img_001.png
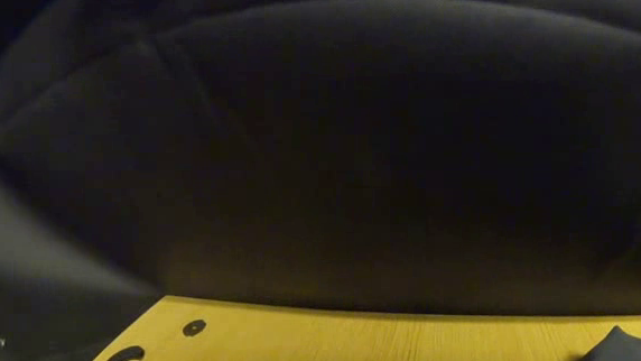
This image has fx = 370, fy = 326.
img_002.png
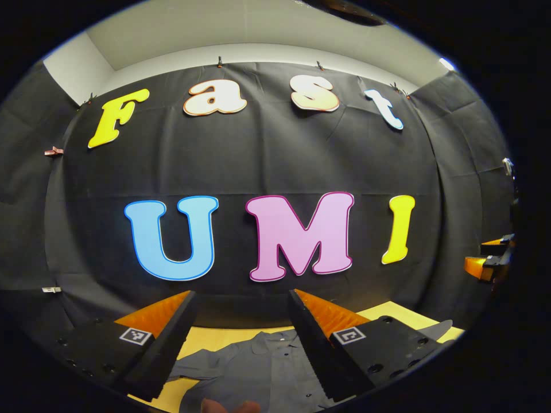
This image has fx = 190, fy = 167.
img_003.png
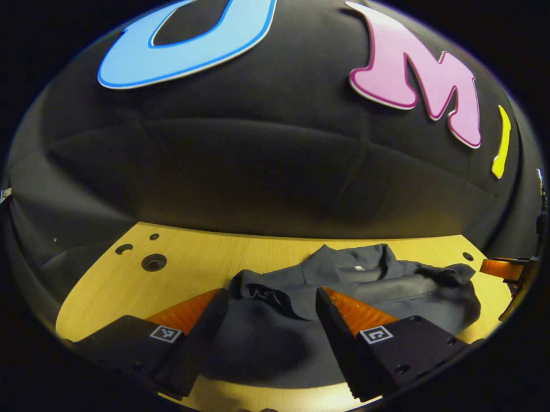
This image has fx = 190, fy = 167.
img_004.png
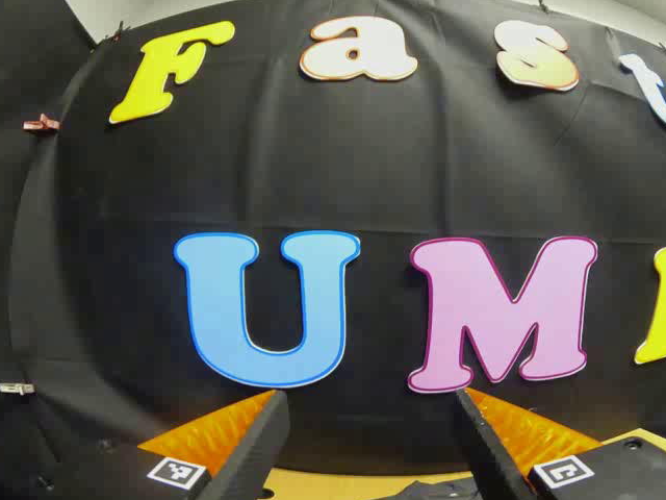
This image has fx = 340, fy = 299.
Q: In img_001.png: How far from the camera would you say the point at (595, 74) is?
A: 14.1 centimeters
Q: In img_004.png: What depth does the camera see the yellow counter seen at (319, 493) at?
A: 54.4 centimeters
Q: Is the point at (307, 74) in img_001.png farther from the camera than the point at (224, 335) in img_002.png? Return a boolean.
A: false
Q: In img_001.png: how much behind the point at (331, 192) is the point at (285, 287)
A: 5.9 centimeters
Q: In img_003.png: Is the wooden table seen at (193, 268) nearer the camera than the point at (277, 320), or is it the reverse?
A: the point at (277, 320)
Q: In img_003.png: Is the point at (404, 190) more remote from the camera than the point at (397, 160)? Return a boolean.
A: true
